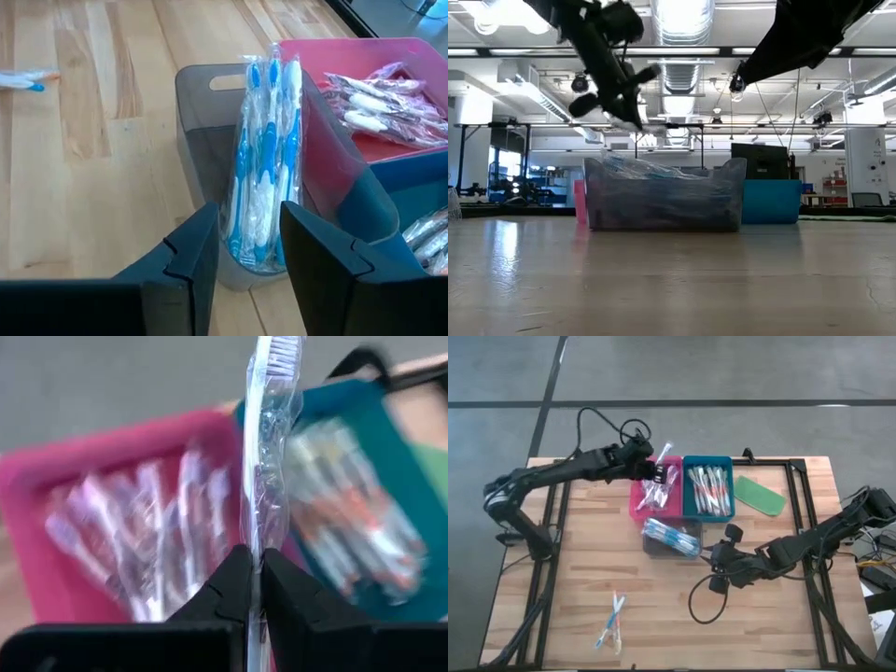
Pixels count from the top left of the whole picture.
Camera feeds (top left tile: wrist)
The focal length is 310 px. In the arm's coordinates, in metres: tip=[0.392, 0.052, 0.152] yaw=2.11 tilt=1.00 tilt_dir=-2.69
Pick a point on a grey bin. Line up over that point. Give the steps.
Grey bin: at (201, 121)
Where the gripper would land: (212, 311)
Gap right in the image ≈ -0.020 m
Gap up in the image ≈ 0.190 m
Image right, in the arm's axes = (cos(yaw), sin(yaw)) = (cos(2.11), sin(2.11)) = (-0.513, 0.858)
Image up, in the arm's axes = (-sin(yaw), cos(yaw)) = (-0.858, -0.513)
Move = gap right × image right + gap up × image up = -0.020 × (-0.513, 0.858) + 0.190 × (-0.858, -0.513) = (-0.153, -0.115) m
Target = tip + move = (0.392, 0.052) + (-0.153, -0.115) = (0.239, -0.063) m
Length of the move = √((-0.153)² + (-0.115)²) = 0.191 m
Already lined up (within 0.02 m)? 0.191 ≥ 0.02, so no
